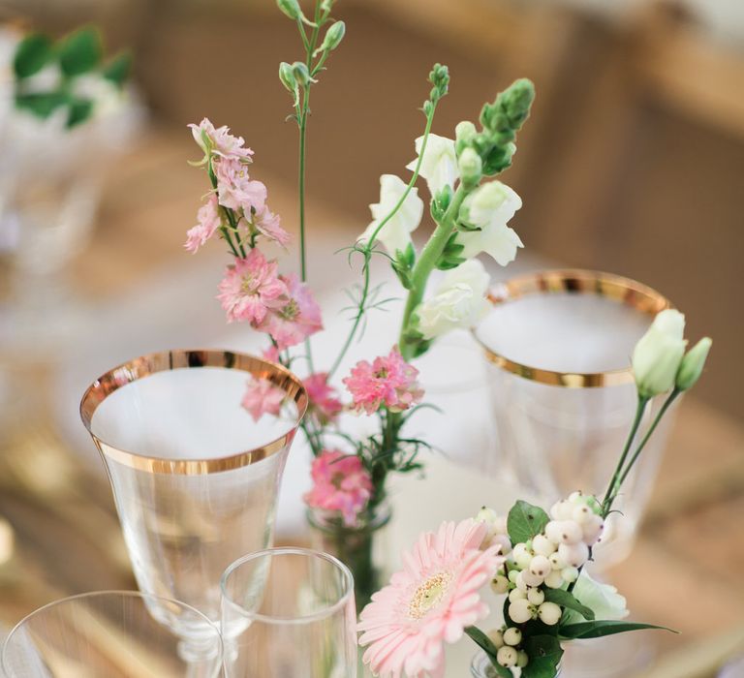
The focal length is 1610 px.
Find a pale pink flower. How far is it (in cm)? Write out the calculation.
Pixel: (428, 600)
Edges: (376, 674), (484, 523)
Size in the image = √((484 − 376)² + (674 − 523)²) = 186 px
Real size ≈ 6.8 cm
Depth = focal length × real size ÷ size in the image = 1610 × 6.8 ÷ 186 = 58.9 cm
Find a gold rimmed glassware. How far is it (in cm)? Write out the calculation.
Pixel: (191, 467)
Edges: (188, 638), (194, 351)
Size in the image = √((194 − 188)² + (638 − 351)²) = 287 px
Real size ≈ 11.6 cm
Depth = focal length × real size ÷ size in the image = 1610 × 11.6 ÷ 287 = 65.1 cm
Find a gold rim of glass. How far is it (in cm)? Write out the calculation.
Pixel: (191, 362)
Edges: (80, 411), (307, 401)
Size in the image = √((307 − 80)² + (411 − 401)²) = 227 px
Real size ≈ 9.2 cm
Depth = focal length × real size ÷ size in the image = 1610 × 9.2 ÷ 227 = 65.3 cm
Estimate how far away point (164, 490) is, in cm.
62.1
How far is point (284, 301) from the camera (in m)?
0.638
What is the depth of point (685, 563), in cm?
99.4
